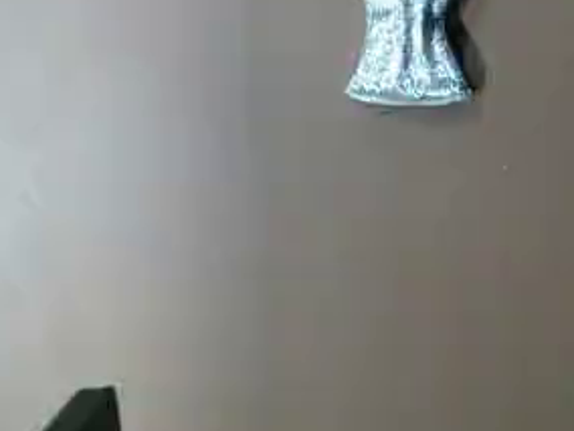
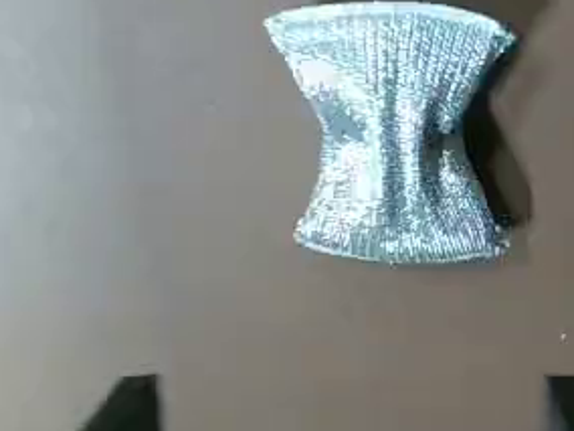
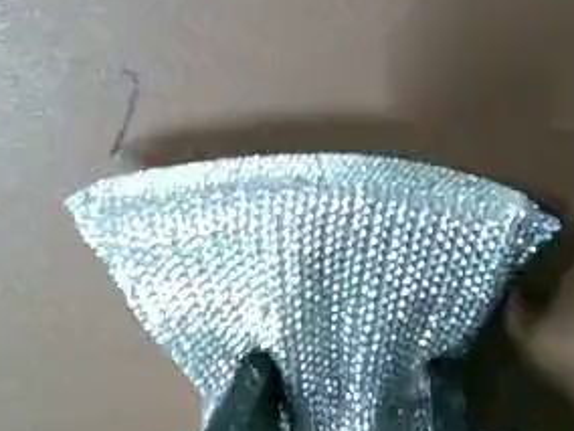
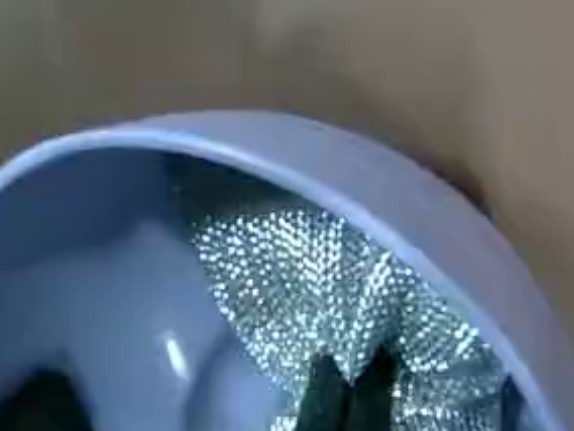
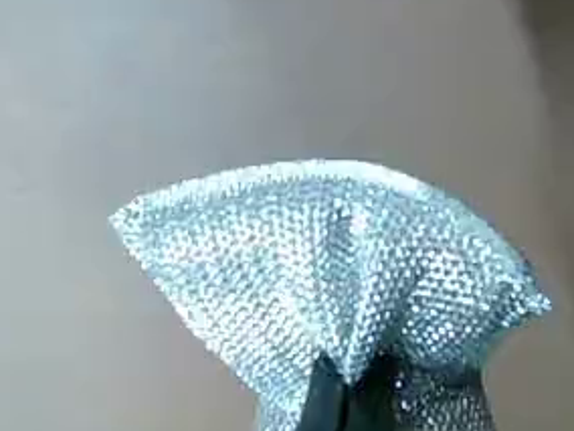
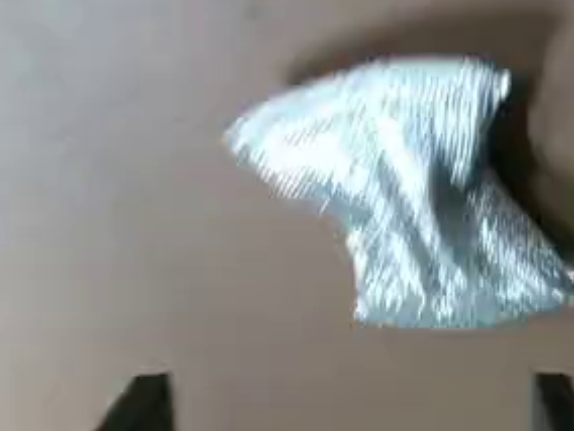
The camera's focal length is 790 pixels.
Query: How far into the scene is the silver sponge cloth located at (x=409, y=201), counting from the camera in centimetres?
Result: 26.5 cm.
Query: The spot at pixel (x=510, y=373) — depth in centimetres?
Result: 35.3 cm.
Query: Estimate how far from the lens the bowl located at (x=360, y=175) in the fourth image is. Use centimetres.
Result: 12.7 cm.
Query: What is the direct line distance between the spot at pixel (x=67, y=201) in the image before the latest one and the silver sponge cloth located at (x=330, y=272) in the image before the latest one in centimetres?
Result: 18.9 cm.
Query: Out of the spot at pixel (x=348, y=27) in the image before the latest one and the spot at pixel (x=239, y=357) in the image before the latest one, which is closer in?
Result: The spot at pixel (x=239, y=357) in the image before the latest one.
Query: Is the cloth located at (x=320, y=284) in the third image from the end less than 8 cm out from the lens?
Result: No.
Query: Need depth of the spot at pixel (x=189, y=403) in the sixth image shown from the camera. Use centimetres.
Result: 42.0 cm.
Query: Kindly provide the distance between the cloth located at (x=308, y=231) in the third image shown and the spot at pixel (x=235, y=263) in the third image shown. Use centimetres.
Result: 1.5 cm.
